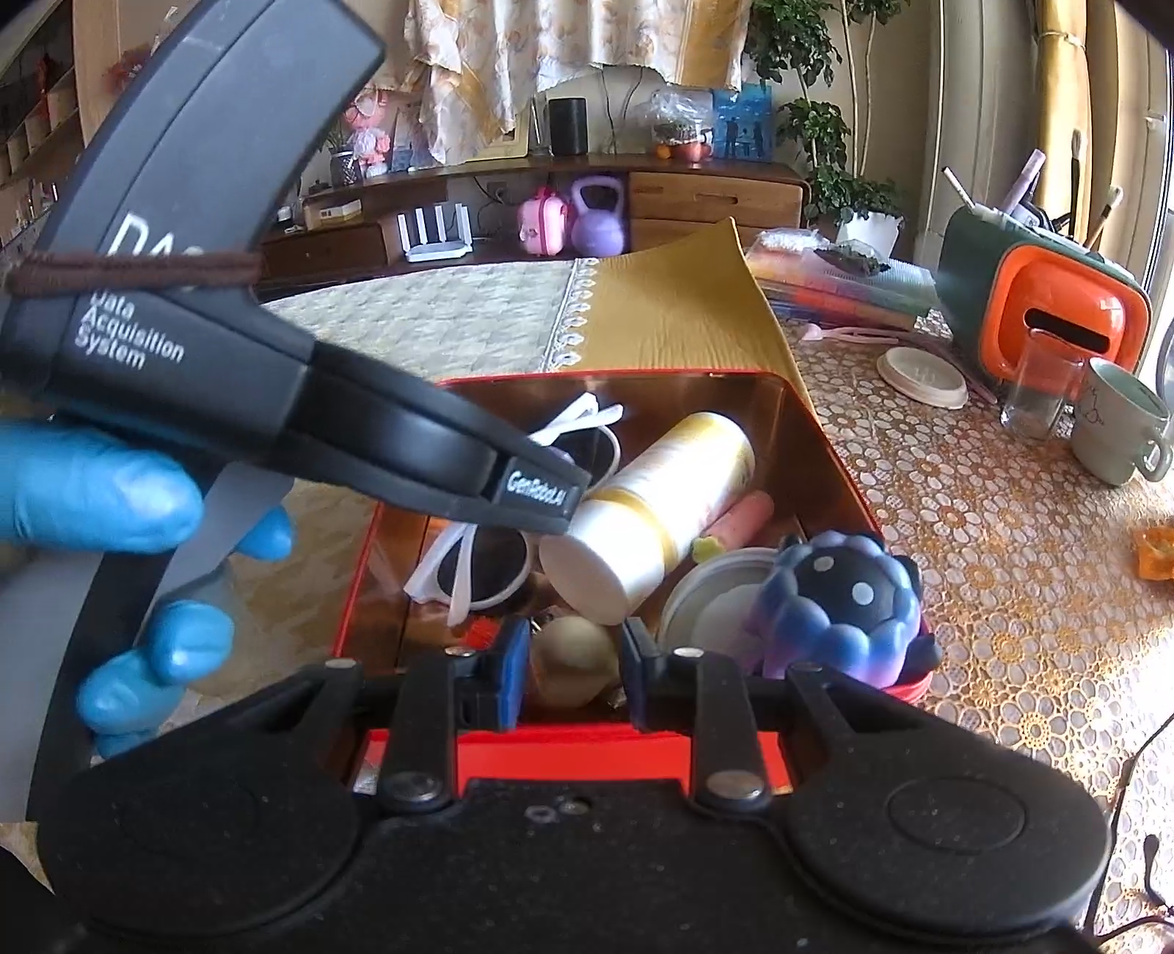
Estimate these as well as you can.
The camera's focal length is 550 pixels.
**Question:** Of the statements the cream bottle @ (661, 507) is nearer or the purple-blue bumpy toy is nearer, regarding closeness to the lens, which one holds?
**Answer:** The purple-blue bumpy toy is nearer.

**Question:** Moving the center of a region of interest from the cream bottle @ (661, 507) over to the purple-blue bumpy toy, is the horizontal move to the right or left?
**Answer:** Right.

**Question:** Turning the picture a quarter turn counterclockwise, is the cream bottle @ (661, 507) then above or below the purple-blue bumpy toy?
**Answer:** Below.

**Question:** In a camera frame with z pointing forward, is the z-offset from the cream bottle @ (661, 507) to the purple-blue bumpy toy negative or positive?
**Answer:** Negative.

